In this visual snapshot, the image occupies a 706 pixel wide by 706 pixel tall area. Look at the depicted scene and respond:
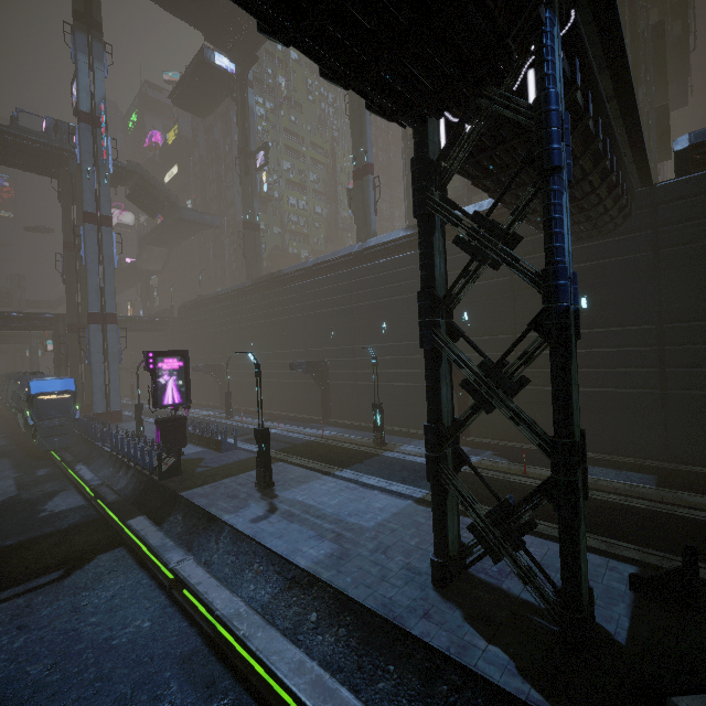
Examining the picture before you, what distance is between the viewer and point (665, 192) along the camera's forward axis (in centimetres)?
1487

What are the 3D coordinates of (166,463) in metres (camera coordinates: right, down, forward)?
(-8.96, 5.31, 16.92)

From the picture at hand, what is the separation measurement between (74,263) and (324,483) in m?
41.4

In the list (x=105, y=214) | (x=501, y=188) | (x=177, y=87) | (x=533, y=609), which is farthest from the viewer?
(x=177, y=87)

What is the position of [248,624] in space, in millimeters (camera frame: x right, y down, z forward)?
(-2249, 5868, 7617)

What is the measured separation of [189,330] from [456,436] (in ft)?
155

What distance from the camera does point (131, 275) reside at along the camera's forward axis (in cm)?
7069

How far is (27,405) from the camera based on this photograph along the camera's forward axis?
24812mm

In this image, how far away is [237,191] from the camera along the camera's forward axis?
5838 cm

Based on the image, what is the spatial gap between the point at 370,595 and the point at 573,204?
43.7ft

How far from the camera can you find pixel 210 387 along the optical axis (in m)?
45.0

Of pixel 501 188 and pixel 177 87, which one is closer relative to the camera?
pixel 501 188

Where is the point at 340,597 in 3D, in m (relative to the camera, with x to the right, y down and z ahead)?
(-0.29, 5.54, 8.01)

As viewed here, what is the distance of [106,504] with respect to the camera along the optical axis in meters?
14.7

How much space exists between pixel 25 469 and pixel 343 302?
79.0 feet

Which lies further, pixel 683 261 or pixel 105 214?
pixel 105 214

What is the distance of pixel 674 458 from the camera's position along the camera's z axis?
595 inches

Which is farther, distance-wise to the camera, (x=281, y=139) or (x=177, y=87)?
(x=281, y=139)

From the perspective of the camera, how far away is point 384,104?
7.00m

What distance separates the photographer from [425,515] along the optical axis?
37.6ft

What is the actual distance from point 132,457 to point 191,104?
5121 centimetres

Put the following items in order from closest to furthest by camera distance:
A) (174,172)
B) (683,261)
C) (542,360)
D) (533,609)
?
(533,609), (683,261), (542,360), (174,172)

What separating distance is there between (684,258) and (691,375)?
482cm
